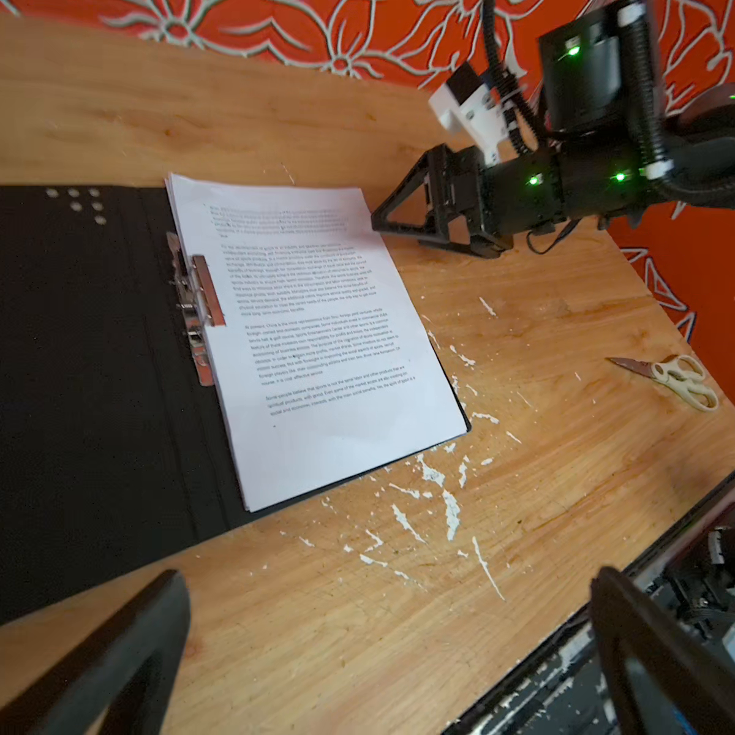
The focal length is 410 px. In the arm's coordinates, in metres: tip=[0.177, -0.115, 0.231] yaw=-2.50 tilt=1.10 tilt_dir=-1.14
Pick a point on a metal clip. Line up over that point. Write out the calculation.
Metal clip: at (191, 305)
Where the gripper would land: (252, 630)
Gap right in the image ≈ -0.087 m
Gap up in the image ≈ 0.217 m
Image right, in the arm's axes = (cos(yaw), sin(yaw)) = (cos(-2.50), sin(-2.50)) = (-0.801, -0.598)
Image up, in the arm's axes = (-sin(yaw), cos(yaw)) = (0.598, -0.801)
Move = gap right × image right + gap up × image up = -0.087 × (-0.801, -0.598) + 0.217 × (0.598, -0.801) = (0.199, -0.122) m
Target = tip + move = (0.177, -0.115) + (0.199, -0.122) = (0.376, -0.237) m
Distance to move = √(0.199² + (-0.122)²) = 0.233 m
Lined up before the move (within 0.02 m)? 0.233 ≥ 0.02, so no
